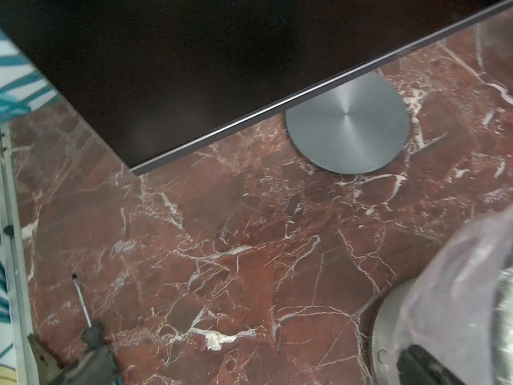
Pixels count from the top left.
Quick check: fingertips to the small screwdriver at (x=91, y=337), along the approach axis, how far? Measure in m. 0.197 metres.
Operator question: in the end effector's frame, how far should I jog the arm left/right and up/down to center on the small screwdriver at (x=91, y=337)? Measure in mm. Left: 205 millimetres; down: 243 millimetres.
